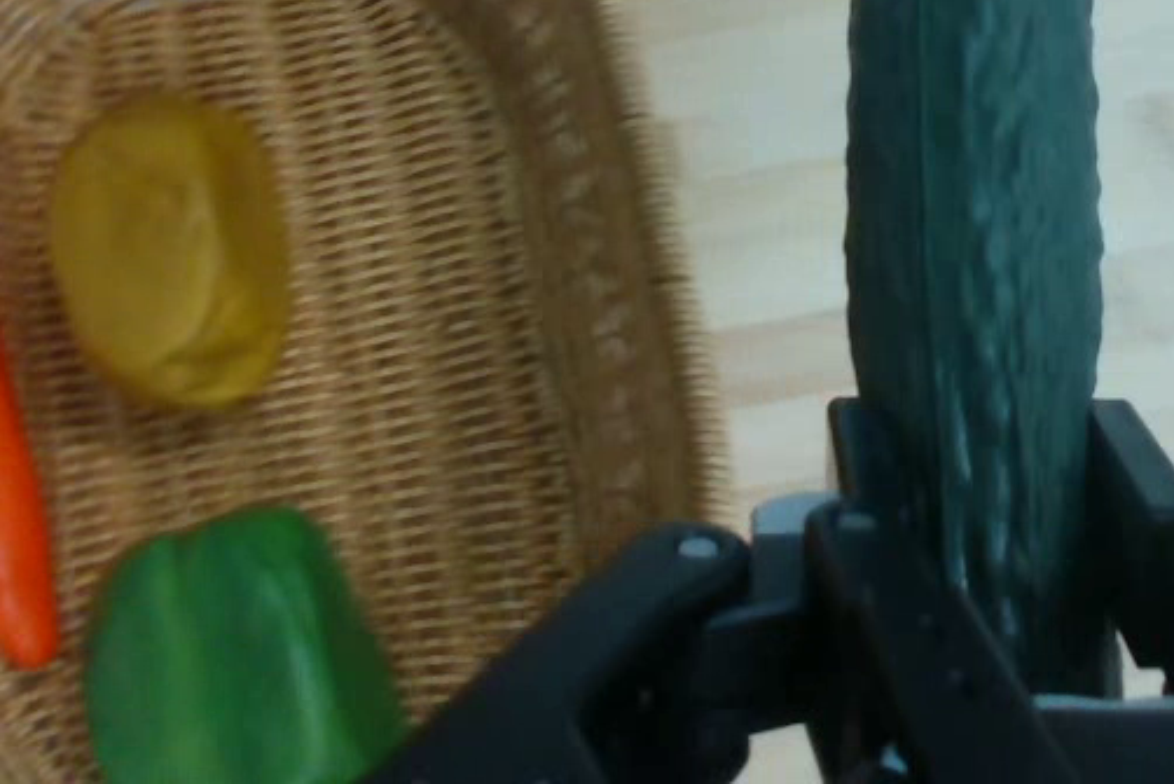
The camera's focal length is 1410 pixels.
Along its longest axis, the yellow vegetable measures 84 mm.
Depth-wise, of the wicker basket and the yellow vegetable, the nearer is the yellow vegetable.
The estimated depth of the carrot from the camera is 387 mm.
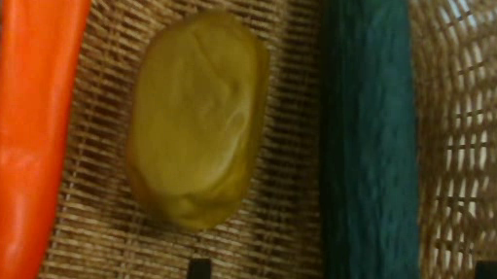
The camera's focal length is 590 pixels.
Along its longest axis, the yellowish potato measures 88 mm.
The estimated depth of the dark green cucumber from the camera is 223 mm.
